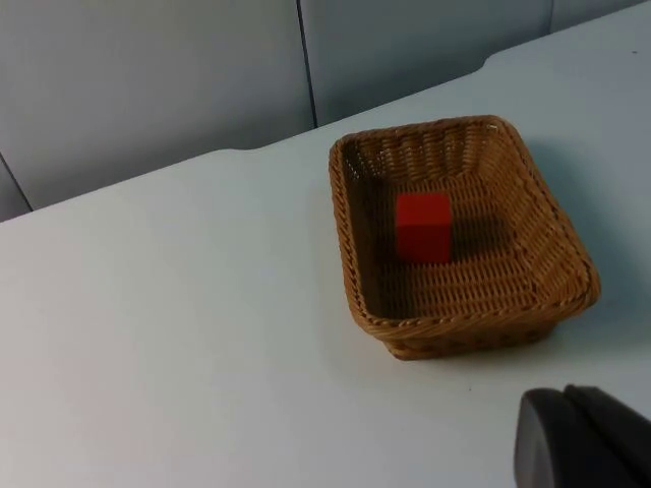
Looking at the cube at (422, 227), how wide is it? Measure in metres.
0.052 metres

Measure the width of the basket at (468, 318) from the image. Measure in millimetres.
200 millimetres

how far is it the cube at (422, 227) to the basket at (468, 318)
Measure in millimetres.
124 millimetres

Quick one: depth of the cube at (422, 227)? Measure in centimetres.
58.1 centimetres

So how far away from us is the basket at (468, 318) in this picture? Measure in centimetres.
48.4 centimetres

